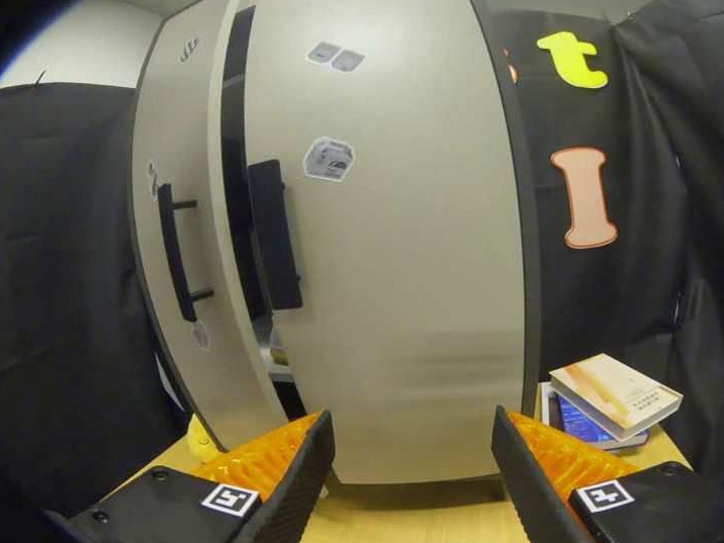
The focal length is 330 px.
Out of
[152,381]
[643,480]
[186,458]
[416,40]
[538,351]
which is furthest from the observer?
[152,381]

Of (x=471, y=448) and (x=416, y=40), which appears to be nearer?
(x=416, y=40)

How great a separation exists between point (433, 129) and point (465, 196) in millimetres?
73

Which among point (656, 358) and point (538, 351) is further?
point (656, 358)

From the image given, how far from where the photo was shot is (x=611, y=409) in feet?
1.310

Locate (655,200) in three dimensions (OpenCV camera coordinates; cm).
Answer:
(79.8, -24.0, 59.5)

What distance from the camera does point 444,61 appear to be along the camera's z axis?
231mm

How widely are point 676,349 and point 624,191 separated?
554 mm

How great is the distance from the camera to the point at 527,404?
0.300 metres

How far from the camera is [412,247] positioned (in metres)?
0.272

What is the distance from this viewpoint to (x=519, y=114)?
239 mm

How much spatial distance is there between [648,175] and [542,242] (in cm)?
42.6

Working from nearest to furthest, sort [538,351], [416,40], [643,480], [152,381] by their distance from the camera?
[643,480], [416,40], [538,351], [152,381]

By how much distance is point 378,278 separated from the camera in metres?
0.279

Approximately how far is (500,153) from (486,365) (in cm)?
23.2

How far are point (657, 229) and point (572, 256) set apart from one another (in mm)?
296

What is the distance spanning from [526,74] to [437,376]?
91.0 cm

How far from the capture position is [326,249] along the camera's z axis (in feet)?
0.907

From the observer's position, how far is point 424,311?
0.930 ft

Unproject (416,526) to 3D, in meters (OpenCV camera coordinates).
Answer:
(0.062, 0.452, 0.348)

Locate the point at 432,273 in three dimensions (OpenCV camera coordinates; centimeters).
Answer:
(6.1, 0.2, 27.5)

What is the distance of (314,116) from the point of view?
253mm

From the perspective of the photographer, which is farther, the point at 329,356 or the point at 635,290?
the point at 635,290
